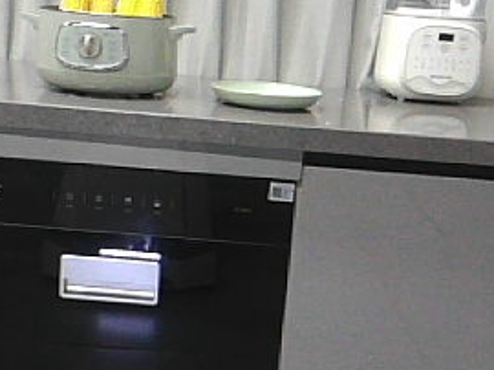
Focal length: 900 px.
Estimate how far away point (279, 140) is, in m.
1.392
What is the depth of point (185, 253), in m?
1.464
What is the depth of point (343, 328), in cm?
149.9
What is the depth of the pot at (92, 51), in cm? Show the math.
Actual span: about 24.5 cm
Edge pixels: (38, 46), (176, 59)
Apparent span = sqrt((176 - 38)^2 + (59 - 46)^2) = 139 px
Depth = focal length * actual span / apparent span = 900 * 24.5 / 139 = 158.6 cm
